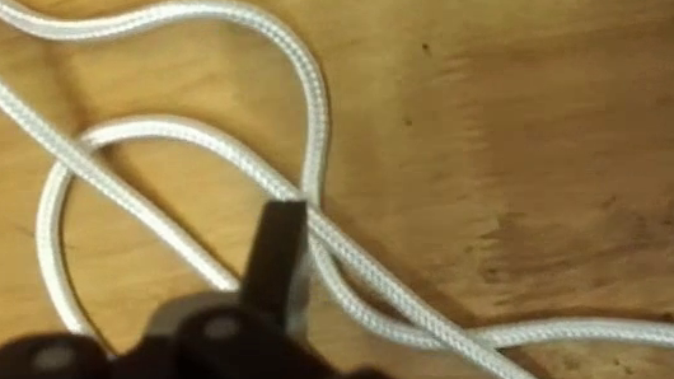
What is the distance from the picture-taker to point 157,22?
0.226 m

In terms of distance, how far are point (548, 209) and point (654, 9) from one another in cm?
5.7

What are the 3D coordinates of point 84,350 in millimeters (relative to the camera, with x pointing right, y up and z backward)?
(-29, -18, -112)

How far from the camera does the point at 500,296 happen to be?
0.250 metres

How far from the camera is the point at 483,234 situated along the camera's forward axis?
0.805 feet

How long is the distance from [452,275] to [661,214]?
0.186 ft

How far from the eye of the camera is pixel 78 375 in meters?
0.107

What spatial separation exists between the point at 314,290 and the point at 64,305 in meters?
0.069

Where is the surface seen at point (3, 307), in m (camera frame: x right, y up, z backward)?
(-0.093, -0.032, -0.270)

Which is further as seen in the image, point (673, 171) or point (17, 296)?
point (17, 296)

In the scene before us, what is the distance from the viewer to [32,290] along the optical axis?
26.7 cm

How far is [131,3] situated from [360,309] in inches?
3.95

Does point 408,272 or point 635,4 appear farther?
point 408,272

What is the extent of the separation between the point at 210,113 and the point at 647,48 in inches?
4.46

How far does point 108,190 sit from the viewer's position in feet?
0.796

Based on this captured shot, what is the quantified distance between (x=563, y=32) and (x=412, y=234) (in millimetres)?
66

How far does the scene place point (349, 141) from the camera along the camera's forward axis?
9.58 inches

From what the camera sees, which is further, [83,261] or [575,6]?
[83,261]

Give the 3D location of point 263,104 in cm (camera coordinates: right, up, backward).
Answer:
(-1.9, 2.2, -24.3)

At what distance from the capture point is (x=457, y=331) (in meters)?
0.246

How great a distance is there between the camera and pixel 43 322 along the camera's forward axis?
0.883 ft
